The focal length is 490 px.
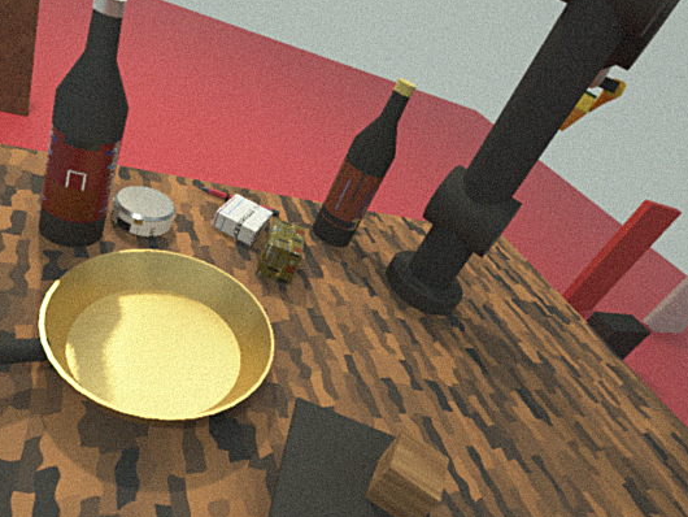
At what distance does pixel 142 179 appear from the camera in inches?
30.97

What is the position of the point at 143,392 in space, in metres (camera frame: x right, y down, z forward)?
(-0.202, 0.135, 0.488)

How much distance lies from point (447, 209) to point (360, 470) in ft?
1.426

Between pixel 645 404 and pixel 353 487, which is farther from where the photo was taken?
pixel 645 404

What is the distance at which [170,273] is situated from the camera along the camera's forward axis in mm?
610

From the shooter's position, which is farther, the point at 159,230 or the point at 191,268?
the point at 159,230

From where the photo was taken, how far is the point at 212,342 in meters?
0.578

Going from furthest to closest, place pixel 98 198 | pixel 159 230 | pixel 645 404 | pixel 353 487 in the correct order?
pixel 645 404 → pixel 159 230 → pixel 98 198 → pixel 353 487

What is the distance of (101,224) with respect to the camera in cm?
61.9

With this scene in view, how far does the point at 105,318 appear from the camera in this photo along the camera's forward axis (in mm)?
538

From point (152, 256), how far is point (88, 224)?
9.0 centimetres

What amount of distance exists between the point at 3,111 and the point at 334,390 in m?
2.005

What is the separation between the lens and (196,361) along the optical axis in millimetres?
546

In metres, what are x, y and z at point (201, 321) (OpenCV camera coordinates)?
(-0.175, 0.077, 0.597)

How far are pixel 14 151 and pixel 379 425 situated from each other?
2.136 ft

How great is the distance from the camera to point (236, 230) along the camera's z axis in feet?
2.504

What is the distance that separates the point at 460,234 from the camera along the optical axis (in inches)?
30.50
